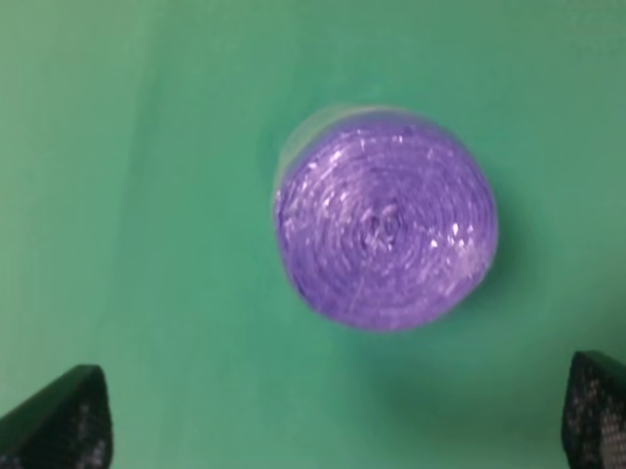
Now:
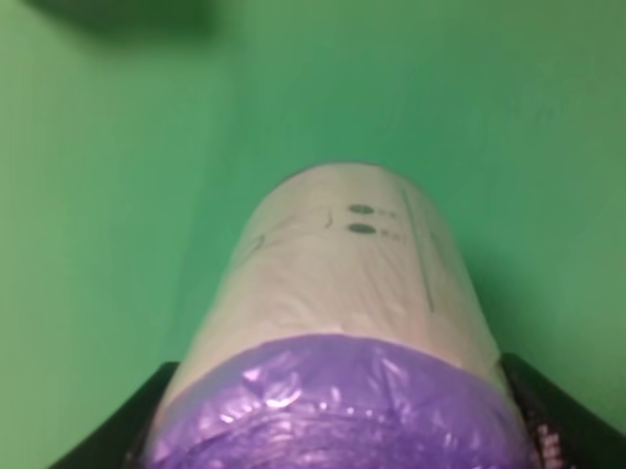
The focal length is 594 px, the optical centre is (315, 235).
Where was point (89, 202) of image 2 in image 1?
[21, 33]
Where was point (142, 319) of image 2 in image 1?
[101, 181]
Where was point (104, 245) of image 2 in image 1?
[45, 89]
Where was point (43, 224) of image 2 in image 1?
out of view
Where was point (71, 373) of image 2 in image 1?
[24, 247]
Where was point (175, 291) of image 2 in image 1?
[138, 145]
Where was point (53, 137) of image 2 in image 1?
out of view
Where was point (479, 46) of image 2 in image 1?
out of view
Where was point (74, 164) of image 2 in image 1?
out of view
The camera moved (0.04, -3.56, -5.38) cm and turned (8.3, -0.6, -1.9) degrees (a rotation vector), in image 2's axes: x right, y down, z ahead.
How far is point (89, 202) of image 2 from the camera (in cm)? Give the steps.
Match in image 1: (21, 33)
Lens distortion: small
Corrected for the turn = (21, 33) rotated by (-8.3, 0.6, 1.9) degrees = (45, 117)
Disparity in y = 117 - 202 = -85 px
Pixels from centre = 117 - 235 = -118 px
Depth = (focal length · move down - pixels from centre · move ahead) / disparity = (594 · (-3.56) - (-118) · (-5.38)) / (-85) = (-2114.64 - 634.84) / (-85) = -2749.48 / (-85) = 32.3 cm
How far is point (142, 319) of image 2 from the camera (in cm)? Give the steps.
Match in image 1: (101, 181)
Lens distortion: small
Corrected for the turn = (101, 181) rotated by (-8.3, 0.6, 1.9) degrees = (109, 260)
Disparity in y = 260 - 319 = -59 px
Pixels from centre = 260 - 235 = 25 px
Depth = (focal length · move down - pixels from centre · move ahead) / disparity = (594 · (-3.56) - 25 · (-5.38)) / (-59) = (-2114.64 - (-134.5)) / (-59) = -1980.14 / (-59) = 33.6 cm
